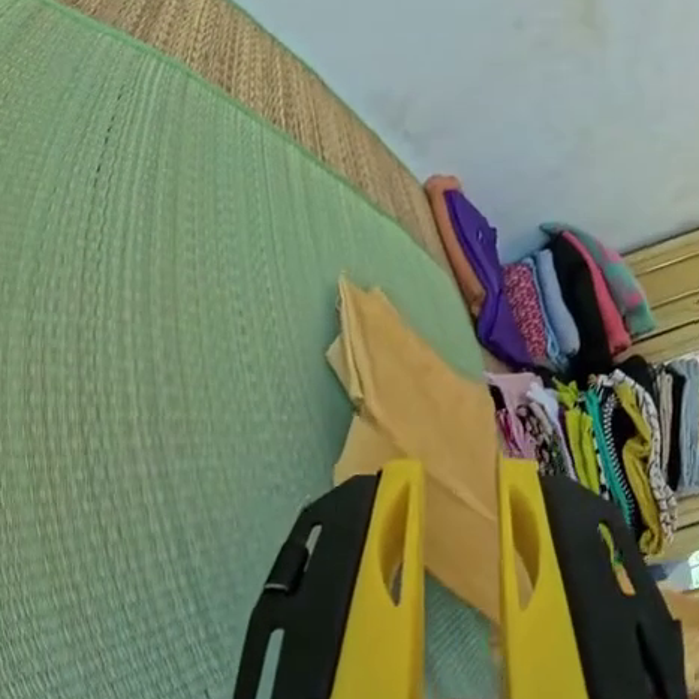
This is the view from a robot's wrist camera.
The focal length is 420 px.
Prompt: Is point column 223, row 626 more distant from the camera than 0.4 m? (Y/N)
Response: N

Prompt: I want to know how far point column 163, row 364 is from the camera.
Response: 0.295 m

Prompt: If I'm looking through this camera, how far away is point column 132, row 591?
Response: 0.200 m

